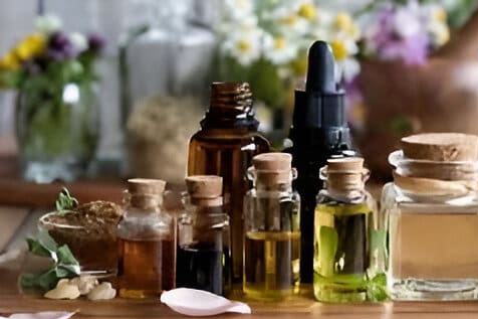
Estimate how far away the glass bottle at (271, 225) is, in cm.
60.4
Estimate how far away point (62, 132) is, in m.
0.886
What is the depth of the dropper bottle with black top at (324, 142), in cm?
62.8
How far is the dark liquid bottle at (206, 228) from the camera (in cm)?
60.4
